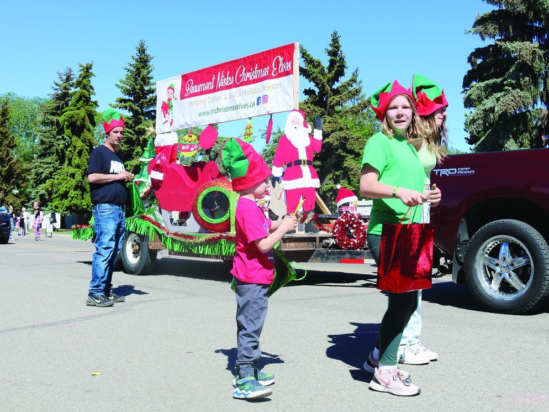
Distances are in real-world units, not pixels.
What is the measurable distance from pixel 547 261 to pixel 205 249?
15.6ft

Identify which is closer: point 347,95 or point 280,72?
point 280,72

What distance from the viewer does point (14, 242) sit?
75.8 ft

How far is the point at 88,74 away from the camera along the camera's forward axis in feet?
150

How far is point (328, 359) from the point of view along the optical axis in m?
4.29

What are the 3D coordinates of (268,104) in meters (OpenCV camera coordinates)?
(-0.11, -1.72, 9.90)

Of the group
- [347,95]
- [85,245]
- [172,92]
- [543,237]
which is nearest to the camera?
[543,237]

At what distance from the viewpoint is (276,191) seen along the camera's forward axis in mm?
9031

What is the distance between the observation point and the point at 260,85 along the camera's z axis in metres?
10.0

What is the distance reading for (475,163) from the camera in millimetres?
6279

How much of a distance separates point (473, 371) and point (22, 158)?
7741cm

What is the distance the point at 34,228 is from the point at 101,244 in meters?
23.8

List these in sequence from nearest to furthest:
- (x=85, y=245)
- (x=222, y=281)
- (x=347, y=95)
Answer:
(x=222, y=281)
(x=85, y=245)
(x=347, y=95)

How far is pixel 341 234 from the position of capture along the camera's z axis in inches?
340

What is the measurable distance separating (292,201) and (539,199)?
4.55 meters

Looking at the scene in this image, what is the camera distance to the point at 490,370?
3957 mm

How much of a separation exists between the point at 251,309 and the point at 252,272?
23 cm

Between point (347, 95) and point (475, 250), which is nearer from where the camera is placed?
point (475, 250)

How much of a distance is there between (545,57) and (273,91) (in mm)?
20889

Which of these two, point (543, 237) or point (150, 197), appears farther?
point (150, 197)

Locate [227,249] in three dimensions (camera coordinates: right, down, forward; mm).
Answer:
(-669, 625, 8359)

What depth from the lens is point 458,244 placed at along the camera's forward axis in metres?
6.31

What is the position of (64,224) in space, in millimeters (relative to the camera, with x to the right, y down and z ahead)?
(-19861, 1774, 55107)
